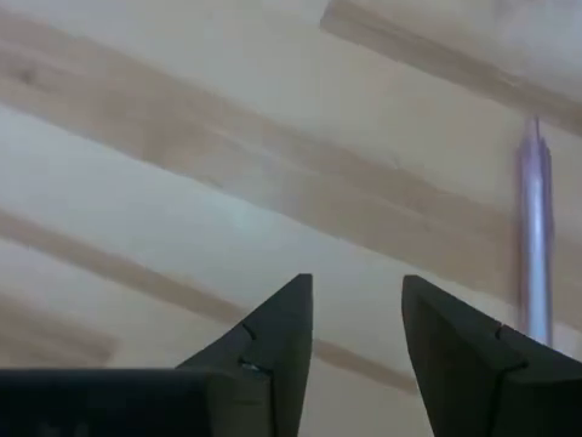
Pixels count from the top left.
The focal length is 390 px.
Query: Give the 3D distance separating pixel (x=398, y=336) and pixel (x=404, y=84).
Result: 0.109m
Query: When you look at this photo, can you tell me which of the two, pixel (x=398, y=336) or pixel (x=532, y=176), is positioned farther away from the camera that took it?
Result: Pixel (x=532, y=176)
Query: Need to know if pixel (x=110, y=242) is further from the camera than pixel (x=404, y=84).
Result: No
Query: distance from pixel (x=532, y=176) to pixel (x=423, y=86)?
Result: 0.062m
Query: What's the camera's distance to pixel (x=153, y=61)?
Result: 0.165m
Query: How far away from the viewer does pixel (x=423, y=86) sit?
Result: 0.173m
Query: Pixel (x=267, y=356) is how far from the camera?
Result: 0.063m
